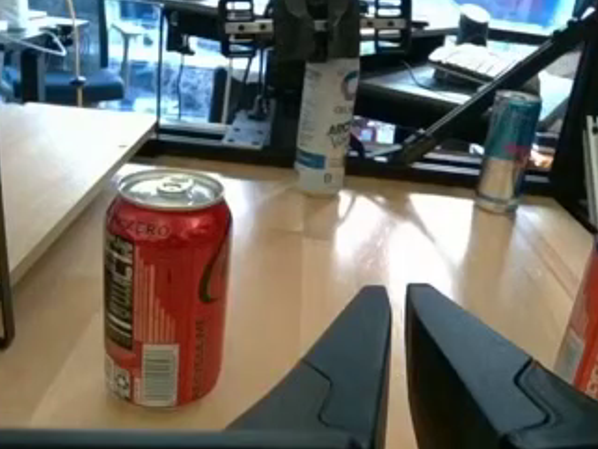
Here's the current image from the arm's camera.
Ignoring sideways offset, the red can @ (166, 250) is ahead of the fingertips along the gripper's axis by 16.5 centimetres.
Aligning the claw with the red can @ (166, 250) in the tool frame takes 9.1 centimetres left and 6.3 centimetres down.
